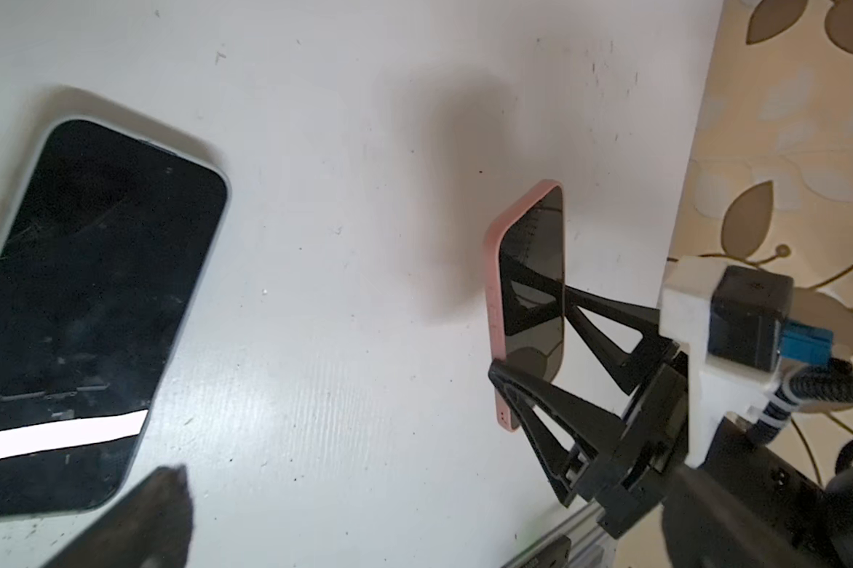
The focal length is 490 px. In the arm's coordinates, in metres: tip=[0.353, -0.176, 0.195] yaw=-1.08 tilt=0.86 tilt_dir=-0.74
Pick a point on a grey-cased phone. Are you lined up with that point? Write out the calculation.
Grey-cased phone: pixel (64, 319)
Where the gripper would land if it went straight down: (136, 286)
Offset right in the image ≈ -0.025 m
Offset up in the image ≈ -0.007 m
Image right, in the arm's axes = (cos(yaw), sin(yaw)) = (cos(-1.08), sin(-1.08)) = (0.471, -0.882)
Image up, in the arm's axes = (-sin(yaw), cos(yaw)) = (0.882, 0.471)
Move = offset right · image right + offset up · image up = -0.025 · (0.471, -0.882) + (-0.007) · (0.882, 0.471) = (-0.018, 0.019) m
Goal = tip + move = (0.353, -0.176) + (-0.018, 0.019) = (0.335, -0.157) m
Length of the move = √((-0.018)² + 0.019²) = 0.026 m
Lined up (within 0.02 m)? 0.026 ≥ 0.02, so no
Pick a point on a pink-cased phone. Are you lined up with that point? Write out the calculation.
Pink-cased phone: pixel (533, 250)
Where the gripper would land if it went straight down: (136, 286)
Offset right in the image ≈ 0.189 m
Offset up in the image ≈ -0.010 m (measured parallel to the ground, though from here the point appears above the landing spot)
Image right, in the arm's axes = (cos(yaw), sin(yaw)) = (cos(-1.08), sin(-1.08)) = (0.471, -0.882)
Image up, in the arm's axes = (-sin(yaw), cos(yaw)) = (0.882, 0.471)
Move = offset right · image right + offset up · image up = 0.189 · (0.471, -0.882) + (-0.010) · (0.882, 0.471) = (0.080, -0.171) m
Goal = tip + move = (0.353, -0.176) + (0.080, -0.171) = (0.433, -0.347) m
Length of the move = √(0.080² + (-0.171)²) = 0.189 m
Lined up (within 0.02 m)? 0.189 ≥ 0.02, so no
